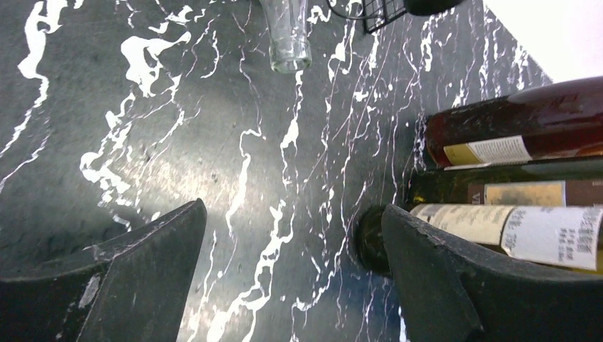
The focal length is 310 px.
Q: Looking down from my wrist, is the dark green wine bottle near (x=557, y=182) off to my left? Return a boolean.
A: False
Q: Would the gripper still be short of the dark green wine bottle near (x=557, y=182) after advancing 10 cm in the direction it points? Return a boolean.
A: False
